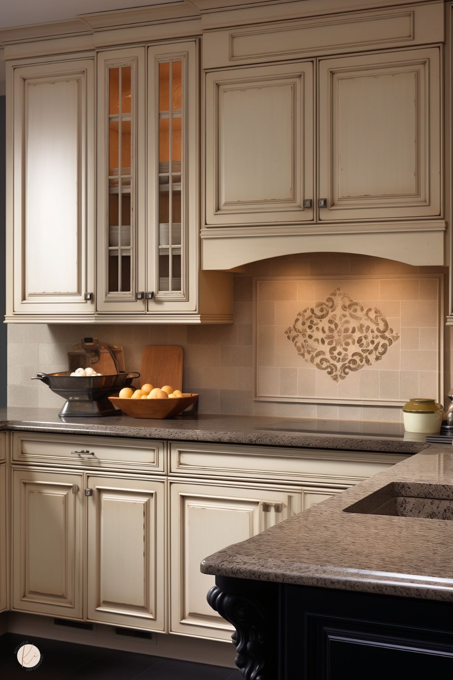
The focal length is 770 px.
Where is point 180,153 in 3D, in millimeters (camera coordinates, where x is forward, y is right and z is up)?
(3426, -203, 824)

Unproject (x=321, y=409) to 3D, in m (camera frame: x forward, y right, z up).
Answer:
(3.49, 0.43, -0.31)

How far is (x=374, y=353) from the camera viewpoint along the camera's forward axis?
339 cm

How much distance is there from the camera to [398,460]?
9.09ft

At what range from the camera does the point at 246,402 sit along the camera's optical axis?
143 inches

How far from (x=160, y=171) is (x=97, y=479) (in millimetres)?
1380

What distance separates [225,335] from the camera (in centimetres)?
366

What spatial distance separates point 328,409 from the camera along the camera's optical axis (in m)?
3.48

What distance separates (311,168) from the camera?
313cm

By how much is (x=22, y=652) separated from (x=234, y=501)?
118 centimetres

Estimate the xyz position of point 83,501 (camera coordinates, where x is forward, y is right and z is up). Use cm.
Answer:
(330, -61, -69)

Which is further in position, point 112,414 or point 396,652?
point 112,414

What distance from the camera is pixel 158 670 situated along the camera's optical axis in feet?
10.3

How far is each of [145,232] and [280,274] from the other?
2.11 ft

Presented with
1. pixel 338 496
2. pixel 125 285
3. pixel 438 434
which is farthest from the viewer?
pixel 125 285

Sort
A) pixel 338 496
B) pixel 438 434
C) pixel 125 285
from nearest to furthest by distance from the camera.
pixel 338 496 < pixel 438 434 < pixel 125 285

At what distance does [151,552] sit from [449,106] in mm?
2123

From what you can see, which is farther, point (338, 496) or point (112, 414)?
point (112, 414)

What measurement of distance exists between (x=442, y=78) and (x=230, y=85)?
2.86 feet

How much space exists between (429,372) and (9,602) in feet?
6.88

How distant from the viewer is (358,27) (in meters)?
3.06

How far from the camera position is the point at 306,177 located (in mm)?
3134

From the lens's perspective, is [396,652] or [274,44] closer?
[396,652]
